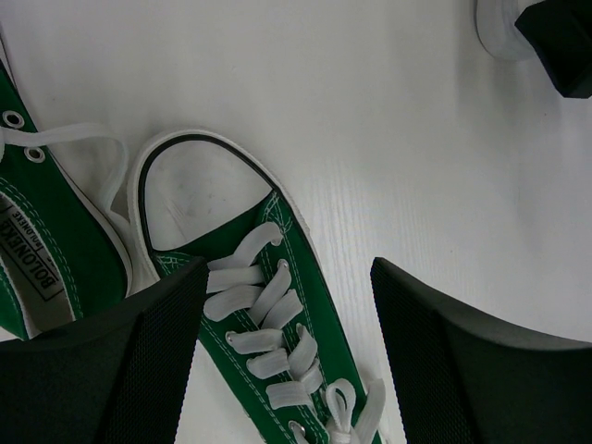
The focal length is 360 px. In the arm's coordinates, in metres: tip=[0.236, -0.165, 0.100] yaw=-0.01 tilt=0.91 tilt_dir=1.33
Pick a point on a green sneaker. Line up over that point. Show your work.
Green sneaker: pixel (277, 324)
Spot straight below the gripper: (266, 259)
Gap right in the image: about 0.003 m
Gap up in the image: about -0.031 m
Image right, in the arm's axes = (cos(yaw), sin(yaw)) = (cos(-0.01), sin(-0.01)) = (1.000, -0.010)
Image up, in the arm's axes = (-sin(yaw), cos(yaw)) = (0.010, 1.000)
Move = gap right * image right + gap up * image up = 0.003 * (1.000, -0.010) + (-0.031) * (0.010, 1.000) = (0.003, -0.031) m
Target = tip + move = (0.236, -0.165) + (0.003, -0.031) = (0.239, -0.196) m
Length of the move = sqrt(0.003^2 + (-0.031)^2) = 0.031 m
Lined up before the move (within 0.02 m)? 0.031 >= 0.02, so no
